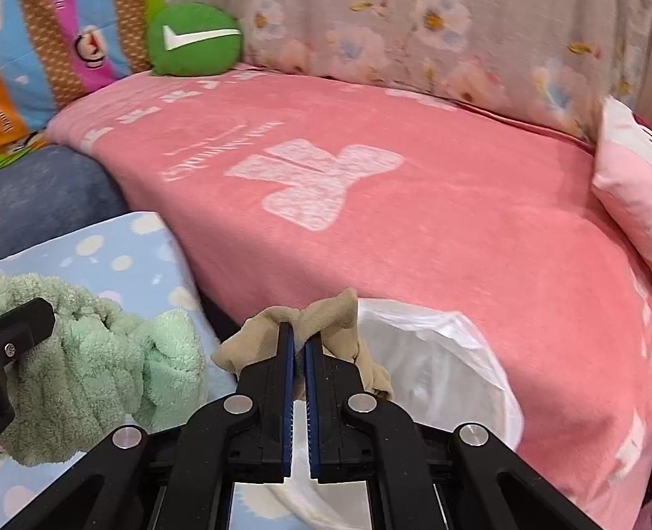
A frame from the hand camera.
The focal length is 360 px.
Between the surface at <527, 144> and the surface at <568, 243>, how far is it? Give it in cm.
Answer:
approximately 34.8 cm
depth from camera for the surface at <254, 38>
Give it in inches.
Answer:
approximately 40.7 in
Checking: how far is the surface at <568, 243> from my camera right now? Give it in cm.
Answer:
approximately 45.3 cm
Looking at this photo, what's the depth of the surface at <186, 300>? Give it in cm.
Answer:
approximately 42.5 cm
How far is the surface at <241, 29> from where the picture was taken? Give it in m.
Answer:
approximately 1.053 m
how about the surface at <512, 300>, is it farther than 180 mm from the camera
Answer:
yes
